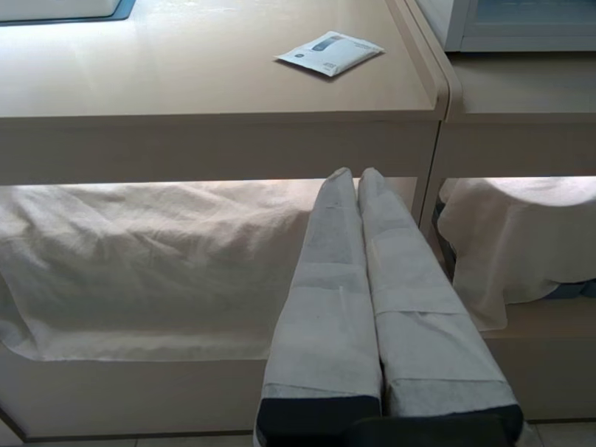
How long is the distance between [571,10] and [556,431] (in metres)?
0.998

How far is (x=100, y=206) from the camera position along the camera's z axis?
90.8 centimetres

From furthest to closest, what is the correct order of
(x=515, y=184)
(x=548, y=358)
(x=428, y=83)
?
(x=548, y=358) → (x=515, y=184) → (x=428, y=83)

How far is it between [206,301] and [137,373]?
21.3cm

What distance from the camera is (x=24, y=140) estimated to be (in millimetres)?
580

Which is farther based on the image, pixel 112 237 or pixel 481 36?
pixel 112 237

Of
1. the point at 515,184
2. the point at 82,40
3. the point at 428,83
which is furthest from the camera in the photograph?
the point at 515,184

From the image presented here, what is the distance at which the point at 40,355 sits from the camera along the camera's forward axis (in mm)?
907

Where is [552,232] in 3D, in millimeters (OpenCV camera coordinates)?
(455, 17, 847)

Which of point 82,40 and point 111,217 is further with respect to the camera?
point 111,217

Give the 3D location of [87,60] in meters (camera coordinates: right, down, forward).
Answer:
(-0.290, -0.225, 0.666)

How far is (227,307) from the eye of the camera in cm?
90.6

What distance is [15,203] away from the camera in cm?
90.5

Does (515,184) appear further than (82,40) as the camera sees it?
Yes

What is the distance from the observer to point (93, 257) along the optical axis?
2.916 feet

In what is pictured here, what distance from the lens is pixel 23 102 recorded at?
0.583 m

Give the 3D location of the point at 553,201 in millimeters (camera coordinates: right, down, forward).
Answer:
(447, -39, 825)

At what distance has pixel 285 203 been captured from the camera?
2.824 feet

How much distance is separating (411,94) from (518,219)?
38.9 centimetres

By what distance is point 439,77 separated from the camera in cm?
55.6

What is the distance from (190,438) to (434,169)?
0.919 metres

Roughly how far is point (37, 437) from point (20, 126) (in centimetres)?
90.0

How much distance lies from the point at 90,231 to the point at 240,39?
1.453 ft
